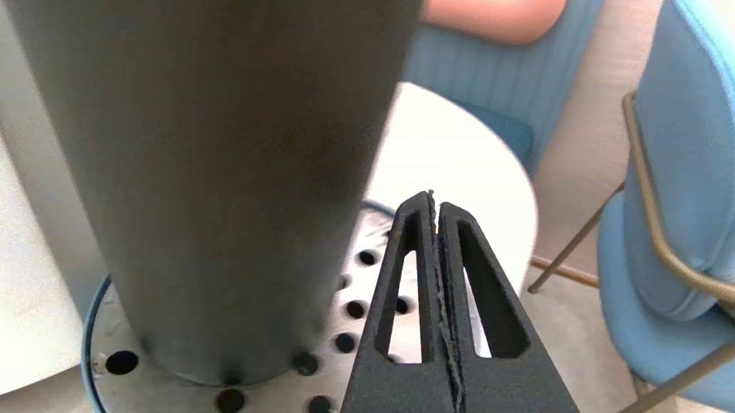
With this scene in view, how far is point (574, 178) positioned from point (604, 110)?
17.8 cm

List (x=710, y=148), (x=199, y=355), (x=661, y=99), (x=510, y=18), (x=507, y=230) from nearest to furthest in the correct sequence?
(x=199, y=355)
(x=507, y=230)
(x=710, y=148)
(x=661, y=99)
(x=510, y=18)

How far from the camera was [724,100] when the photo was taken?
0.49 metres

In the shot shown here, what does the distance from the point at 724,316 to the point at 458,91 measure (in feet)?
2.26

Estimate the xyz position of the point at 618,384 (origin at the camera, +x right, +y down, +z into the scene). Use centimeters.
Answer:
(55.4, 39.4, 106.5)

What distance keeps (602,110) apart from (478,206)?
856 mm

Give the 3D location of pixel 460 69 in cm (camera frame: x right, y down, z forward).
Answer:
(20.1, -29.5, 109.5)

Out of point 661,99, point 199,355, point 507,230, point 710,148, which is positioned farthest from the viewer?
point 661,99

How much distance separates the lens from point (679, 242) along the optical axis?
561mm

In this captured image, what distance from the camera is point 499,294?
0.11 metres

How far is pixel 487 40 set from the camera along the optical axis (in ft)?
3.40

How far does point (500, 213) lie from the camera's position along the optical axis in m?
0.34

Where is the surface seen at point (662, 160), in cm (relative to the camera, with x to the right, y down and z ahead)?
(38.6, -6.0, 64.4)

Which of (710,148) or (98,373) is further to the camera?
(710,148)

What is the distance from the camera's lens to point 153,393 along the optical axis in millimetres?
132

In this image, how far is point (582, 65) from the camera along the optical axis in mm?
1025

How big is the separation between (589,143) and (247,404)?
113.2 centimetres

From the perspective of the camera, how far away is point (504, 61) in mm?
1048

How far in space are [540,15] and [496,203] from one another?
2.356 feet

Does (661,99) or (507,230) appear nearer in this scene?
(507,230)

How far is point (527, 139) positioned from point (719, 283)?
1.977 feet

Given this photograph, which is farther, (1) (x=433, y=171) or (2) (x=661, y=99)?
(2) (x=661, y=99)

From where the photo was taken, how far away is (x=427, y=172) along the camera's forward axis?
0.38 metres
